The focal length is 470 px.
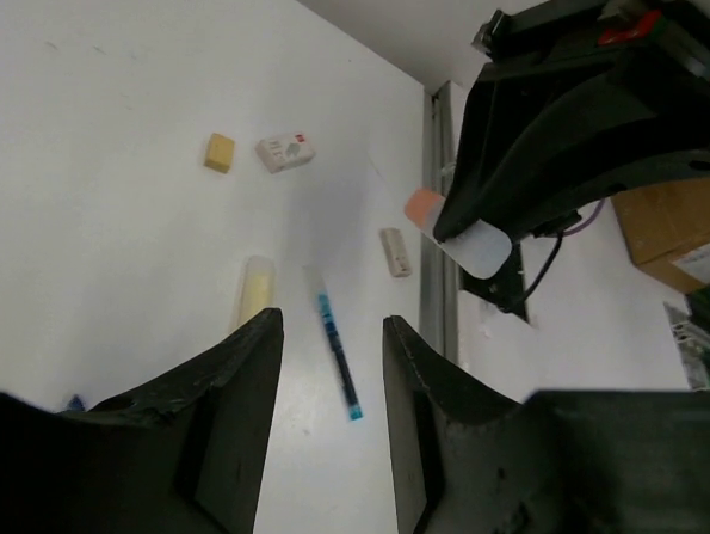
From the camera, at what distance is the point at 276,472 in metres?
0.336

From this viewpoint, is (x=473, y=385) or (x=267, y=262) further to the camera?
(x=267, y=262)

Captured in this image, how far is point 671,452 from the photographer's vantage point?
3.2 centimetres

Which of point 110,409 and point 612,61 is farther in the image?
point 612,61

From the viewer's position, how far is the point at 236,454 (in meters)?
0.094

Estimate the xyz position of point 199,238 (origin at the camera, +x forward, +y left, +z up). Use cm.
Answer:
(38.7, 12.9, 2.4)

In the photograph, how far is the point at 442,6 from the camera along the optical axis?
666 mm

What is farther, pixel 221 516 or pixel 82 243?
pixel 82 243

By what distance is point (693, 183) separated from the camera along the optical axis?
0.766 m

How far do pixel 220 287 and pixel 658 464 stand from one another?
369 millimetres

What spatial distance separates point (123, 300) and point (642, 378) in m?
0.691

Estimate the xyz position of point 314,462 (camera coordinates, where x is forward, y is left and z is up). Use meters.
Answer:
(0.355, 0.031, -0.150)

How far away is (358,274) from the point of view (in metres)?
0.467

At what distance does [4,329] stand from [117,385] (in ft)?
0.247

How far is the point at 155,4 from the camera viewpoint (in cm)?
48.1

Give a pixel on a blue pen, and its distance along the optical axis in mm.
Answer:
[339,357], 403 mm

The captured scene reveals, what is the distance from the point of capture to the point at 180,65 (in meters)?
0.462
